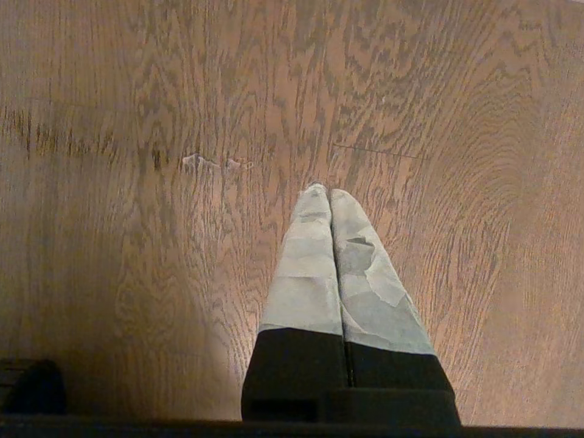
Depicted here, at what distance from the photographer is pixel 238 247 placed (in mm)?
527

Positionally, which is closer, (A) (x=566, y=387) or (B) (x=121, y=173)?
(B) (x=121, y=173)

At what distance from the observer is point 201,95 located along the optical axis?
490mm

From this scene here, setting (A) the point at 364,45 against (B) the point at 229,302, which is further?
(B) the point at 229,302

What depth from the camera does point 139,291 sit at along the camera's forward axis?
53.7 cm

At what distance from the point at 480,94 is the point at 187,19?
37.5 centimetres

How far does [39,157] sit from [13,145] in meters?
0.035

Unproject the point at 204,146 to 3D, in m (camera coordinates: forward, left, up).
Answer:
(0.502, 0.112, 0.093)

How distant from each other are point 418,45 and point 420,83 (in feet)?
0.147

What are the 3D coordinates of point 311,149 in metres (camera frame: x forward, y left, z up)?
(0.505, -0.025, 0.089)

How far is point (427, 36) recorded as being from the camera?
0.482 meters

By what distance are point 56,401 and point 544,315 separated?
69.1cm

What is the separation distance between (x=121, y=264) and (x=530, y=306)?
1.865 ft

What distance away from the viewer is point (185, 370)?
561mm

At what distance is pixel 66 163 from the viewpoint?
502mm

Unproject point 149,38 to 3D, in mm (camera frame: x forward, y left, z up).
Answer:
(476, 173, 220)

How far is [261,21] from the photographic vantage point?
475 mm

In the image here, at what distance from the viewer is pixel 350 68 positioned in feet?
1.598

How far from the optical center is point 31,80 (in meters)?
0.482

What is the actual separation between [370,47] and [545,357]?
0.498 m
